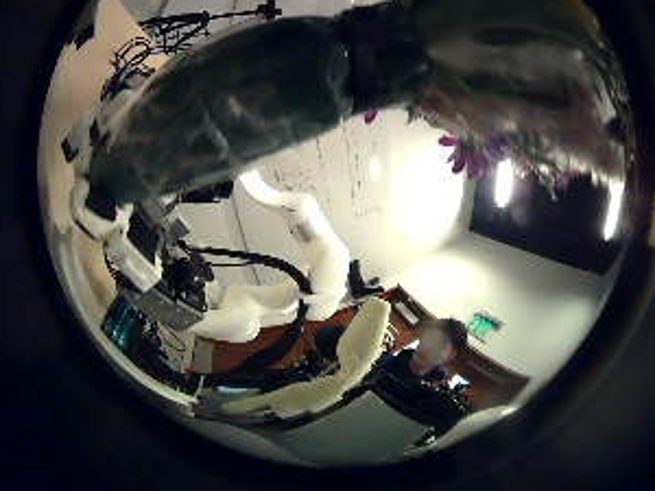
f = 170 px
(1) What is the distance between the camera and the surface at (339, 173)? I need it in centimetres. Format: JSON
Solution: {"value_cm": 100.2}
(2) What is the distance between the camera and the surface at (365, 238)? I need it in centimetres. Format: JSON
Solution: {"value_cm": 133.5}
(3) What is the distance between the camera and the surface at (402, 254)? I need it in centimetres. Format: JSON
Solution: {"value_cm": 160.1}
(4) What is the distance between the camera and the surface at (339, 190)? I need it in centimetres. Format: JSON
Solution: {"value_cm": 106.2}
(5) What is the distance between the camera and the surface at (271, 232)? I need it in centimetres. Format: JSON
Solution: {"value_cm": 102.6}
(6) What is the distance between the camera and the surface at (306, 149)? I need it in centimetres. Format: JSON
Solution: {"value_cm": 85.6}
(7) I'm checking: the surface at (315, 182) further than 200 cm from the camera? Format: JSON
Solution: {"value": false}
